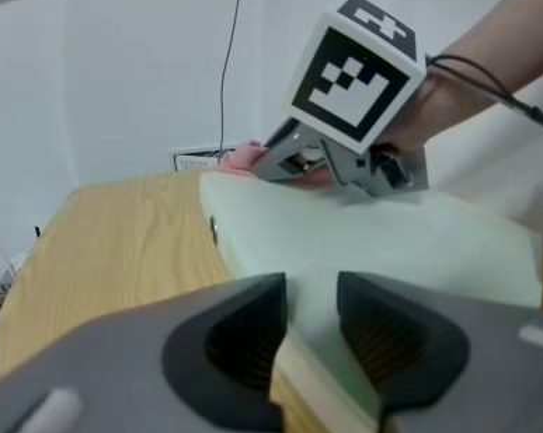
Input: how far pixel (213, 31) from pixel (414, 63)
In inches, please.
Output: 29.5 in
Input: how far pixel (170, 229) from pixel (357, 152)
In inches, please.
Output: 9.6 in
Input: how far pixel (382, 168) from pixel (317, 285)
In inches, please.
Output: 4.5 in
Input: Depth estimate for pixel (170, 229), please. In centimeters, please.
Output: 27.1 cm
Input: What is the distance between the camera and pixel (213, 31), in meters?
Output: 0.531 m
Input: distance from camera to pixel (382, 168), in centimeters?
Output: 16.7 cm
